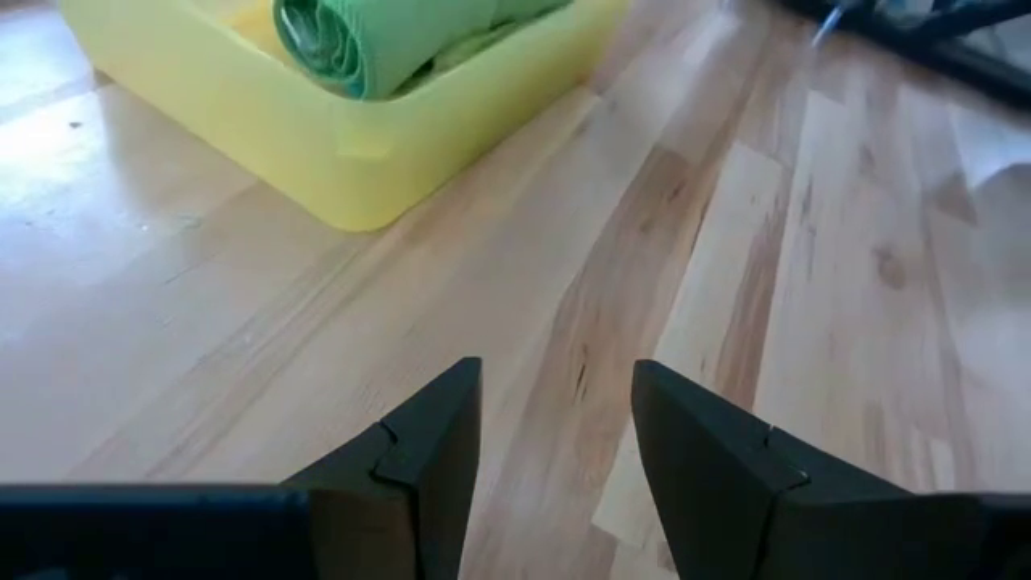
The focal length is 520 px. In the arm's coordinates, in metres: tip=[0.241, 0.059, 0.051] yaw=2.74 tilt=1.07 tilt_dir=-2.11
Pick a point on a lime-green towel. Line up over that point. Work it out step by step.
Lime-green towel: at (360, 42)
Going straight down, the gripper lands at: (502, 494)
Offset right in the picture ≈ -0.068 m
Offset up in the picture ≈ 0.131 m
Picture right, in the arm's axes = (cos(yaw), sin(yaw)) = (cos(2.74), sin(2.74)) = (-0.920, 0.391)
Picture up, in the arm's axes = (-sin(yaw), cos(yaw)) = (-0.391, -0.920)
Move = offset right × picture right + offset up × picture up = -0.068 × (-0.920, 0.391) + 0.131 × (-0.391, -0.920) = (0.011, -0.147) m
Goal = tip + move = (0.241, 0.059) + (0.011, -0.147) = (0.252, -0.088) m
Distance to move = √(0.011² + (-0.147)²) = 0.147 m
Lined up to begin with (within 0.02 m)? 0.147 ≥ 0.02, so no
